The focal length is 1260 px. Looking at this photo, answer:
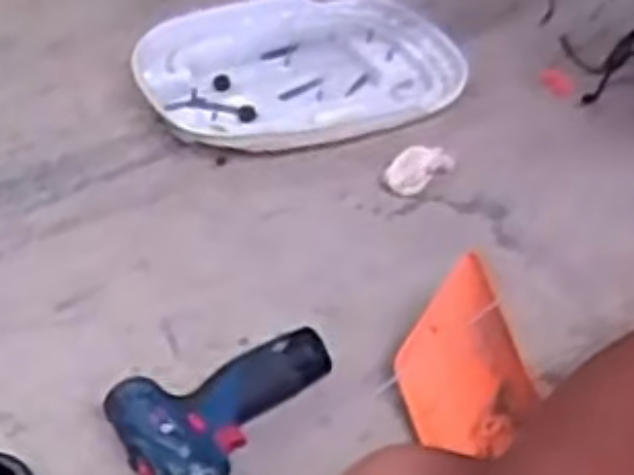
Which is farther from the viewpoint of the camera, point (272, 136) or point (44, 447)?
point (272, 136)

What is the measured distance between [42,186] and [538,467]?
1012 millimetres

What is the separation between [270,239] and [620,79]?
1.757 ft

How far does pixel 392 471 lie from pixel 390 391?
0.64m

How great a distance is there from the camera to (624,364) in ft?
1.26

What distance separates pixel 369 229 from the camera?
1320mm

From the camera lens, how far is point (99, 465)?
1.02m

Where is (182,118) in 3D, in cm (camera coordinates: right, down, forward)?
(-15.2, -13.4, 141.0)

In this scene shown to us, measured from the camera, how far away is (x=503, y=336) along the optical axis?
1.05 m

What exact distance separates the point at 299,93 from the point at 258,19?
0.16m

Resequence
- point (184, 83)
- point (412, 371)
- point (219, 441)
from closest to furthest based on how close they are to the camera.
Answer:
point (219, 441) → point (412, 371) → point (184, 83)

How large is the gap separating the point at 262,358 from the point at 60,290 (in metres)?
0.23

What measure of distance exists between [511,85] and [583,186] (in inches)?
9.49

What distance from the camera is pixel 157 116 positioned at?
1419 millimetres

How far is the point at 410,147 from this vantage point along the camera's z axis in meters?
1.39

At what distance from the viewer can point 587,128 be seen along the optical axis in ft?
4.82

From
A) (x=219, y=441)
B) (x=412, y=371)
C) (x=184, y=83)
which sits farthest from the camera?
(x=184, y=83)

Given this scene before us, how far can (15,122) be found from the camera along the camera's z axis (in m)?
1.43

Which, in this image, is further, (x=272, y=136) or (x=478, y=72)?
(x=478, y=72)

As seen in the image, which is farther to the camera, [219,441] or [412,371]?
[412,371]

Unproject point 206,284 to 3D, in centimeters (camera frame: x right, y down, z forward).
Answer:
(-10.8, 4.6, 123.0)

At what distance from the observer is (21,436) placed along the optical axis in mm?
1044

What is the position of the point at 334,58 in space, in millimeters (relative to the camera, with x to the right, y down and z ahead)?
(21, -224, 1583)
